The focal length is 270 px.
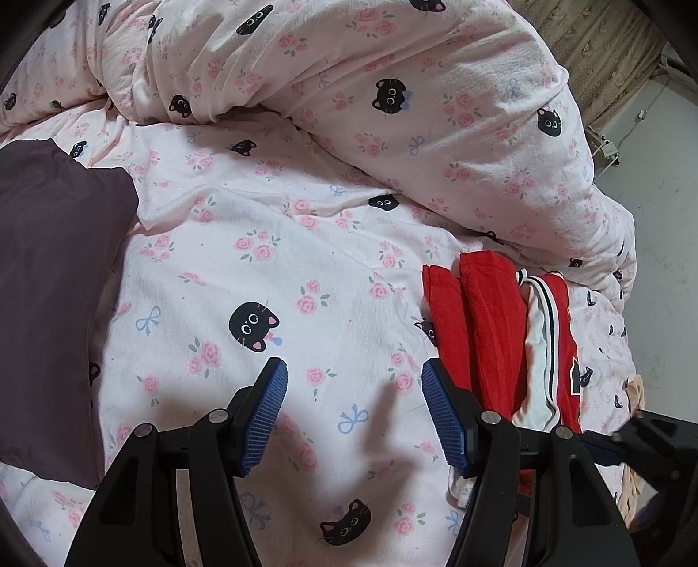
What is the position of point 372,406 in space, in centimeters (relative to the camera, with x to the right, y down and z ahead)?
(1.3, 6.9, 14.1)

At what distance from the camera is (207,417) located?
0.071m

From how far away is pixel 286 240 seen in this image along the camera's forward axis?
0.175 m

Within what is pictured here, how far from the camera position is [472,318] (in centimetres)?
19.6

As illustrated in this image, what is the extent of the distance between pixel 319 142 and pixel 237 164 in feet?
0.320

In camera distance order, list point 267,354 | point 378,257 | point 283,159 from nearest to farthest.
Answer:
point 267,354
point 378,257
point 283,159

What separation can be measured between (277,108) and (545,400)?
392 mm

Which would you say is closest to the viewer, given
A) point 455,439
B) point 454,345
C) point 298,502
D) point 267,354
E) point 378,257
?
point 455,439

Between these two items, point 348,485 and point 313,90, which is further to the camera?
point 313,90

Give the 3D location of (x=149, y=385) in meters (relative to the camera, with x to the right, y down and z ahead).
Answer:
(-0.100, 0.050, 0.102)

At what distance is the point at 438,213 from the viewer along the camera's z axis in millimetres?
256

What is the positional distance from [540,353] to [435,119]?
0.695 feet

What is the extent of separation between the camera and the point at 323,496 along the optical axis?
100mm

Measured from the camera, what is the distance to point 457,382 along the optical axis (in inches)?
6.59

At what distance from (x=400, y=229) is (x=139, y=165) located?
0.240 metres

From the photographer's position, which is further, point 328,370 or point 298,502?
point 328,370

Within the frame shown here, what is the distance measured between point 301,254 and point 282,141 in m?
0.172

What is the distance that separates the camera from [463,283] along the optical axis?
21.6 cm

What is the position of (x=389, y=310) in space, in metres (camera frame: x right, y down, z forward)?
(0.025, 0.017, 0.167)

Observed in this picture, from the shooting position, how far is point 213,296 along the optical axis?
142 millimetres

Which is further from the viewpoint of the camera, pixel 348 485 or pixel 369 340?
pixel 369 340

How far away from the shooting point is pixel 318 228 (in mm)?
211

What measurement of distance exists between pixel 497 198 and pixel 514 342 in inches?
4.87
